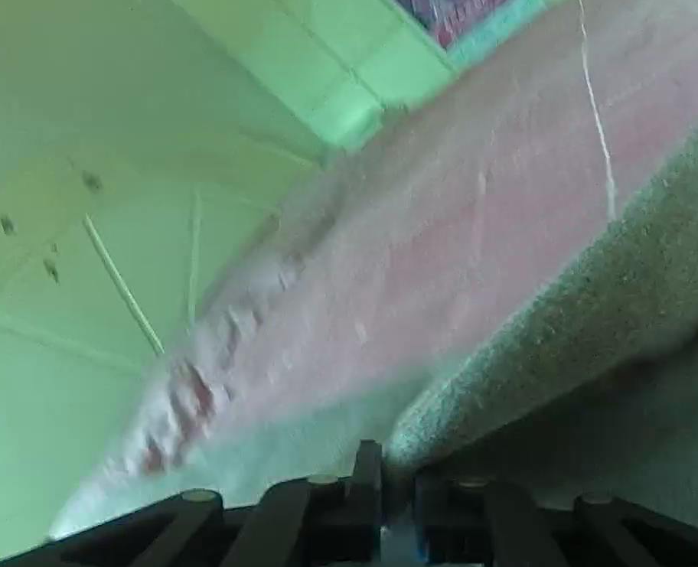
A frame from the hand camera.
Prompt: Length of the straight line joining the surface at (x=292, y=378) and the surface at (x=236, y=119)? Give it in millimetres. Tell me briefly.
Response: Roughly 1473 mm in a straight line.

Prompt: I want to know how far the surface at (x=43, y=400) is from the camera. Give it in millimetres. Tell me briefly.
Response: About 1068 mm from the camera.

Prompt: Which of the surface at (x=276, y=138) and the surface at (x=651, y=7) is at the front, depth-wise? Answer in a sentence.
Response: It's the surface at (x=651, y=7).

